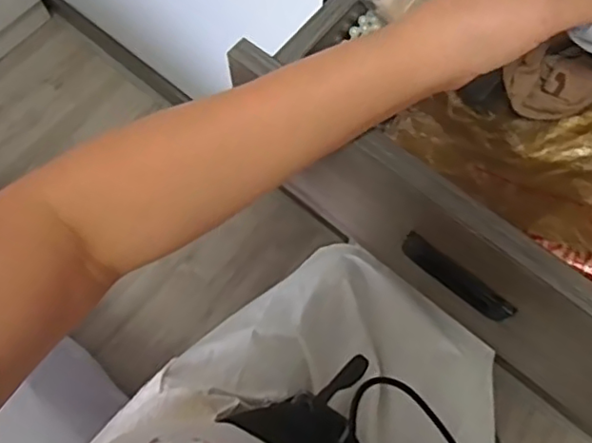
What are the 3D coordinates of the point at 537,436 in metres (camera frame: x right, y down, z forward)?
(0.430, 0.368, 1.137)

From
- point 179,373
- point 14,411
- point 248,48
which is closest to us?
point 248,48

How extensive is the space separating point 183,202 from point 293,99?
0.248 ft

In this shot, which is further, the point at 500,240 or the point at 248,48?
the point at 248,48

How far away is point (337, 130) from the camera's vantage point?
11.48 inches

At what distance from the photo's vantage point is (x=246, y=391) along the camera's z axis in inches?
24.12

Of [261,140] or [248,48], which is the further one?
[248,48]

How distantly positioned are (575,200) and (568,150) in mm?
35

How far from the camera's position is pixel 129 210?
11.35 inches

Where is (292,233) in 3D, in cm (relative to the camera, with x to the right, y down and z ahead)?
(-0.6, 1.5, 129.1)

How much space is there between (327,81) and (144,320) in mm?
964

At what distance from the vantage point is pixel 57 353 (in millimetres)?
760

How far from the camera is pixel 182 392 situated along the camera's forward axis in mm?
600

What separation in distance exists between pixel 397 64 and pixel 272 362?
0.41 m

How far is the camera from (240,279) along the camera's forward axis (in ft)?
3.85

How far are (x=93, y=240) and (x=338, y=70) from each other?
0.14 metres

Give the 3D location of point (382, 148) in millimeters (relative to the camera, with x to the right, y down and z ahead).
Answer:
(49, -43, 330)

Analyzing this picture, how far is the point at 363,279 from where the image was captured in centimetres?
67.9

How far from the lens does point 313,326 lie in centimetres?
63.8

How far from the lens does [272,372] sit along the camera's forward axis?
620mm

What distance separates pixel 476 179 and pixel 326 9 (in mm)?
152

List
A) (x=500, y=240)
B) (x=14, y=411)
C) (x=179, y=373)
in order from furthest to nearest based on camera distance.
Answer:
(x=14, y=411), (x=179, y=373), (x=500, y=240)

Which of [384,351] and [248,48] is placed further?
[384,351]
